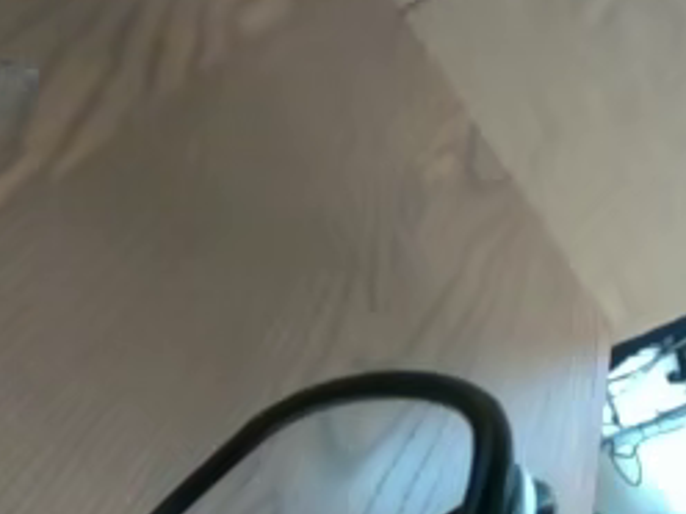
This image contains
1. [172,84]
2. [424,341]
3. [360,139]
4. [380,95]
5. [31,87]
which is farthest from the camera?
[380,95]

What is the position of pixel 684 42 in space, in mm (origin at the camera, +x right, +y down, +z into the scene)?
(301, -188, 787)

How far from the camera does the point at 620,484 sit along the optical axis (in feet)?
9.922

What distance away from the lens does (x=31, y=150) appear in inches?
16.21

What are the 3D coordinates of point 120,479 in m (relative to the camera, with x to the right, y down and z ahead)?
(-0.090, 0.091, 0.367)

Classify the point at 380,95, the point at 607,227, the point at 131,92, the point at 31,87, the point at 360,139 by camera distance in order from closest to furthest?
1. the point at 31,87
2. the point at 131,92
3. the point at 360,139
4. the point at 380,95
5. the point at 607,227

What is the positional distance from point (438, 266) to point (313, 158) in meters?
0.140

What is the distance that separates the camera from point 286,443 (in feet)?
1.500

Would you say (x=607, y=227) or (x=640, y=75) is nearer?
(x=640, y=75)

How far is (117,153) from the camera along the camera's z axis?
45.5 centimetres

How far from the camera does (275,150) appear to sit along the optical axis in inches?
22.51

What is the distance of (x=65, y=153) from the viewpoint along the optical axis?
42.8 centimetres

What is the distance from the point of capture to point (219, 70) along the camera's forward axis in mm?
561

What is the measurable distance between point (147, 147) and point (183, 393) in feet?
0.444

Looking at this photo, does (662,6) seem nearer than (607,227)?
Yes

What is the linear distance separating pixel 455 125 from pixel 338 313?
0.343m

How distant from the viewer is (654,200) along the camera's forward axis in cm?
86.4

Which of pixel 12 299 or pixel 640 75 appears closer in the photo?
pixel 12 299

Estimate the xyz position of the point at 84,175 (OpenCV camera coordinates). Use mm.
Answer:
(-119, -37, 430)

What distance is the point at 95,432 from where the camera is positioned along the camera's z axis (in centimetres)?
37.0

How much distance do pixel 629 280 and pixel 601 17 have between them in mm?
270

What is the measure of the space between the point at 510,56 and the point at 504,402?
1.122 ft

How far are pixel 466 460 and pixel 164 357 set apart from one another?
9.98 inches
